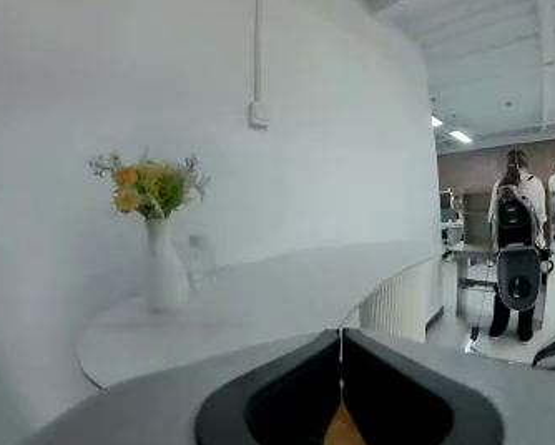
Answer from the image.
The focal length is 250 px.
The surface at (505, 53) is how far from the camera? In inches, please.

About 71.3 inches.

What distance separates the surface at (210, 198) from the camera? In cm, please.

91.4 centimeters, roughly.

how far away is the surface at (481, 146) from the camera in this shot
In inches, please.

About 164.7 inches.

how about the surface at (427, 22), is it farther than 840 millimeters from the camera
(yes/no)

Yes.

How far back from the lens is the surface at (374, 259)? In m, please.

The depth is 0.844 meters.

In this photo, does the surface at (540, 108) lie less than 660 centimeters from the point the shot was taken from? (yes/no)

Yes.

